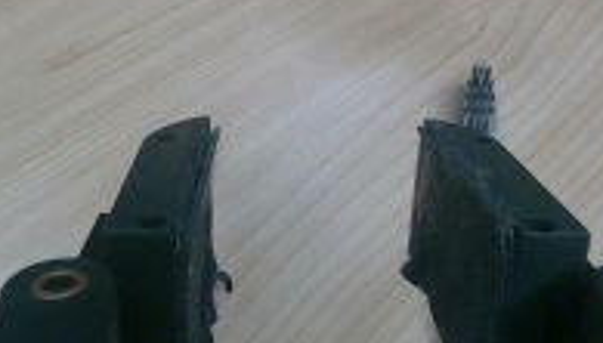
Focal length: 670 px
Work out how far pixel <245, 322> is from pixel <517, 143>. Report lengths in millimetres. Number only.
119

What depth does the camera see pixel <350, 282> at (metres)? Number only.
0.220

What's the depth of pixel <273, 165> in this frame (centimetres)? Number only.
23.9

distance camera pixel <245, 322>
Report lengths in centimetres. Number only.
21.1

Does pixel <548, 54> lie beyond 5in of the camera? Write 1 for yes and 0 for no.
1

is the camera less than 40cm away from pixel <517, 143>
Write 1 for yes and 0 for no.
1

